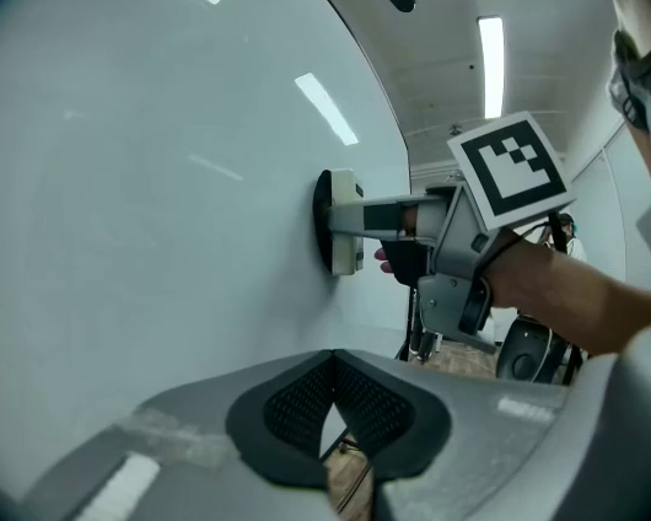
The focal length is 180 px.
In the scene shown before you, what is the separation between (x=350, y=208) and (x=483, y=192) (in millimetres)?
101

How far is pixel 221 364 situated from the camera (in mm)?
112

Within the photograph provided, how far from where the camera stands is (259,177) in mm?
143

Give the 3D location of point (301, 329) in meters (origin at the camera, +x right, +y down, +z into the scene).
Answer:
(-0.024, 0.071, 0.182)

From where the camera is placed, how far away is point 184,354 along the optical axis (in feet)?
0.303

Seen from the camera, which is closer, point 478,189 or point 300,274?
point 478,189

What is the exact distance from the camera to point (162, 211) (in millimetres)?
83

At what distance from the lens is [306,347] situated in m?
0.189

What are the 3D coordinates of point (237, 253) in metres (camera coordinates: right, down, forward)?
(-0.063, -0.005, 0.126)

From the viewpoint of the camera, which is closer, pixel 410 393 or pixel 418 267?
pixel 410 393

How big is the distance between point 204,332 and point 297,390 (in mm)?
74

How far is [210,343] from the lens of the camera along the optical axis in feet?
0.349

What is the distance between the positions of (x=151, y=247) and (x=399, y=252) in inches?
7.60

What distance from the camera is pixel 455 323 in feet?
0.394

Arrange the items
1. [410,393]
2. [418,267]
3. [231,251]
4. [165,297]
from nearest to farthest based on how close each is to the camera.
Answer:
[410,393] → [165,297] → [231,251] → [418,267]

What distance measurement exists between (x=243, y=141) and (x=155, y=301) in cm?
13.4

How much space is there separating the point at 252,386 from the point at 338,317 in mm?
186

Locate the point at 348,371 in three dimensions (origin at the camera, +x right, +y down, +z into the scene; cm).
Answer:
(1.2, 5.7, 8.7)

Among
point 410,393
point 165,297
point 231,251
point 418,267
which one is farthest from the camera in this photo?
point 418,267

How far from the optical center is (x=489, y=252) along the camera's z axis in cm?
9.5

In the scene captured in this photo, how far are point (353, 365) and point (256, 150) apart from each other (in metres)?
0.173

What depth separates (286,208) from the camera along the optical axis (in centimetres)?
16.9

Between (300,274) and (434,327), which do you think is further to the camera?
(300,274)
